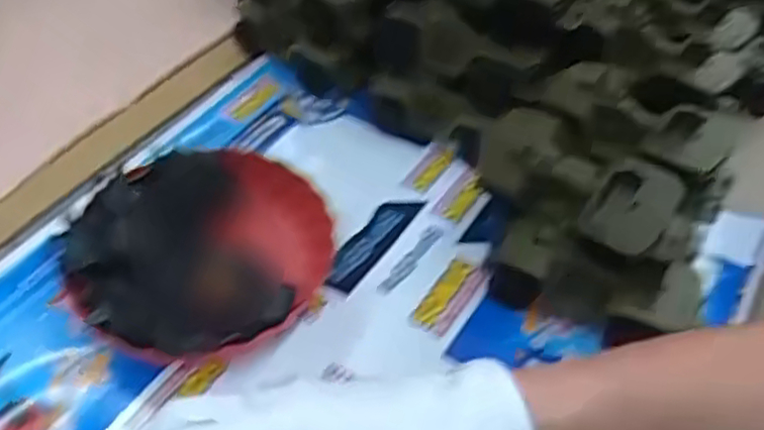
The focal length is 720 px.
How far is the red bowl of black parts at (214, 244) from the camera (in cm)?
66.0
